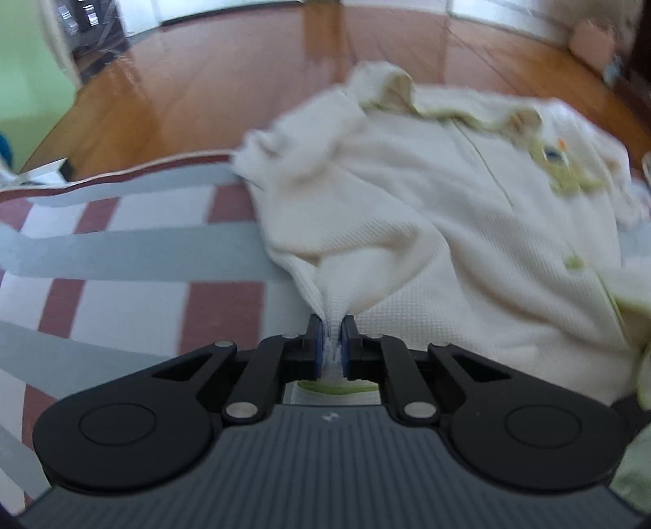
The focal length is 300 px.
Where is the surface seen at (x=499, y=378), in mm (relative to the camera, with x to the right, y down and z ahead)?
(49, 33, 76)

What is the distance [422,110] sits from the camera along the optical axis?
336 millimetres

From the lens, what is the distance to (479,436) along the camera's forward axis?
0.052 meters

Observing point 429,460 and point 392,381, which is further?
point 392,381

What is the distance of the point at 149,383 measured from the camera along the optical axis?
66 mm

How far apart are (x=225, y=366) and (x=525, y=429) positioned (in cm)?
8.4

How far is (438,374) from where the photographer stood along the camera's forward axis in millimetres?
87

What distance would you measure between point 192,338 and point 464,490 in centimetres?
21.9

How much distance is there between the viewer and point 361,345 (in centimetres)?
11.2

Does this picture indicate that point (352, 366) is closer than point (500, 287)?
Yes

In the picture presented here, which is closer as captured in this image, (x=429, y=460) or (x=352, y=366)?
(x=429, y=460)

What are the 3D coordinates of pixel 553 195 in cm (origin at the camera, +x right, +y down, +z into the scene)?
(24.7, -7.7, 26.7)

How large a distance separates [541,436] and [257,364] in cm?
7.8

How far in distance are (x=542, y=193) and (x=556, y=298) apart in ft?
0.423

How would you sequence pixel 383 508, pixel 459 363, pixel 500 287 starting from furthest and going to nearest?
pixel 500 287, pixel 459 363, pixel 383 508

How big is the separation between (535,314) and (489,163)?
0.167 metres

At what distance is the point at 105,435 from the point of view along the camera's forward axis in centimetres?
4.5

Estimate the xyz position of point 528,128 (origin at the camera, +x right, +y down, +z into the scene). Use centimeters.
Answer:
(26.6, -18.5, 32.0)

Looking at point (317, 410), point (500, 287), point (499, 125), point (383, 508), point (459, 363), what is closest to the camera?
point (383, 508)

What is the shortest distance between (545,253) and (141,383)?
0.286 metres

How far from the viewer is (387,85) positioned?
0.337 metres

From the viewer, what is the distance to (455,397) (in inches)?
2.83

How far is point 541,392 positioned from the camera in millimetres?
61
